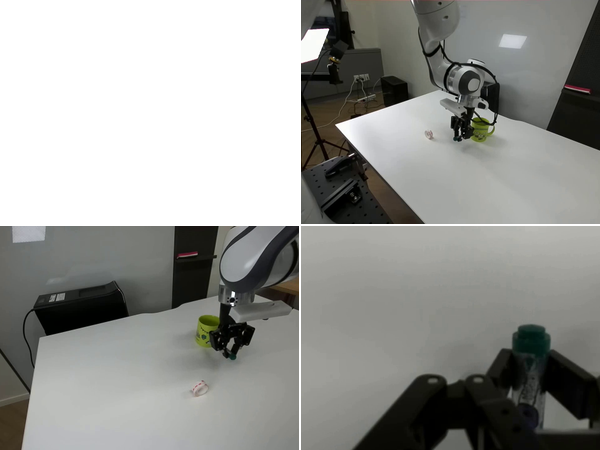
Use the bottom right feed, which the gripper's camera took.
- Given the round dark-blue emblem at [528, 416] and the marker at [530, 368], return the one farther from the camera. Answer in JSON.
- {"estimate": "marker"}
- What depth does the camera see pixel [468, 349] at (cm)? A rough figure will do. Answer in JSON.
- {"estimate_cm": 21}
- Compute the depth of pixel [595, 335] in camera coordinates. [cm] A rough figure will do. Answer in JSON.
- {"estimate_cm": 20}
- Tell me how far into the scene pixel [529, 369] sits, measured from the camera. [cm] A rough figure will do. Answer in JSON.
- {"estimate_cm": 15}
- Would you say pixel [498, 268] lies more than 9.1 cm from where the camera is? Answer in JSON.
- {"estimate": true}
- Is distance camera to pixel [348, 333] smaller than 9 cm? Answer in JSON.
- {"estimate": false}
